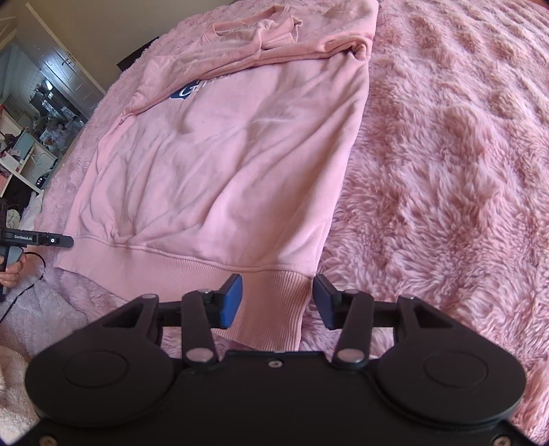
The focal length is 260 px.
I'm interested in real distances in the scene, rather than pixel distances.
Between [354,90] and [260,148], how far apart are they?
119 mm

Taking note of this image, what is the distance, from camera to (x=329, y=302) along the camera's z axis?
0.320 feet

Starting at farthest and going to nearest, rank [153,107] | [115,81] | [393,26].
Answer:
[115,81]
[153,107]
[393,26]

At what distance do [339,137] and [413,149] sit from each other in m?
0.07

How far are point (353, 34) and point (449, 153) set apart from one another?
227mm

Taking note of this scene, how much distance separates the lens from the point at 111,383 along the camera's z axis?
1.55 inches

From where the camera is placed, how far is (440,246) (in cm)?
14.5

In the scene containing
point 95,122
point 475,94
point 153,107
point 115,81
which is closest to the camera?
point 475,94

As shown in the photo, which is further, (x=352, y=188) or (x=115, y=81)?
(x=115, y=81)

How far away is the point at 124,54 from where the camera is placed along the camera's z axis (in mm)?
1813

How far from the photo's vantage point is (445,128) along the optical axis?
0.17 m

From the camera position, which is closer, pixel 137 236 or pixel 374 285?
pixel 374 285

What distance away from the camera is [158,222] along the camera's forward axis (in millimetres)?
249

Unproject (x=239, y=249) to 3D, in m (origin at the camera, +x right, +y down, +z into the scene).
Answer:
(-0.031, 0.024, 0.215)

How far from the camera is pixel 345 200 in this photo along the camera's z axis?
192 mm

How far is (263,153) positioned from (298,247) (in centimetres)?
10.8

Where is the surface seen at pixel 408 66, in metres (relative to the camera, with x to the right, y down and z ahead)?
(0.151, -0.178, 0.223)

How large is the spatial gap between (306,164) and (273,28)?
28.1 cm

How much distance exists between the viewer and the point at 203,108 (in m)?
0.32

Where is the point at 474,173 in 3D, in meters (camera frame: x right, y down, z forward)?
(0.147, -0.036, 0.144)

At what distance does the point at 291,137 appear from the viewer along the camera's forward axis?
235mm

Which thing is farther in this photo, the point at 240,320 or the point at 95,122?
the point at 95,122
